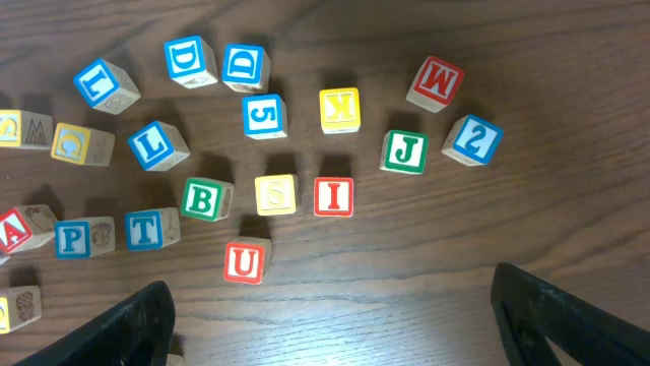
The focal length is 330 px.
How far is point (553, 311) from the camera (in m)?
0.070
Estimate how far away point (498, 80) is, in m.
0.276
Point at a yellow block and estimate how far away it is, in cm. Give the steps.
Location: (276, 187)
Opposite edges: (256, 196), (297, 193)
Size in pixels = √((297 − 256)² + (196 − 193)²) = 41 px
Actual size ≈ 3.3 cm
Depth = focal length × actual size ÷ size in pixels = 330 × 3.3 ÷ 41 = 26.6 cm
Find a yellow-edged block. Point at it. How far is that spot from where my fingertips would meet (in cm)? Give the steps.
Where the fingertips would meet: at (321, 302), depth ≈ 9.5 cm
Yellow-edged block: at (339, 100), depth ≈ 25.4 cm
Ahead = object depth − fingertip depth = 25.4 − 9.5 = 15.9 cm
Right of the fingertips ≈ 1.4 cm
Down from the fingertips ≈ -9.7 cm
Total distance = √(ahead² + right² + down²) = √(15.9² + 1.4² + (-9.7)²) = 18.7 cm
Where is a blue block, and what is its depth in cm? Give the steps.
Location: (145, 239)
Opposite edges: (143, 211), (146, 250)
Size in pixels = √((146 − 143)² + (250 − 211)²) = 39 px
Actual size ≈ 3.1 cm
Depth = focal length × actual size ÷ size in pixels = 330 × 3.1 ÷ 39 = 26.2 cm
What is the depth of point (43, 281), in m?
0.300
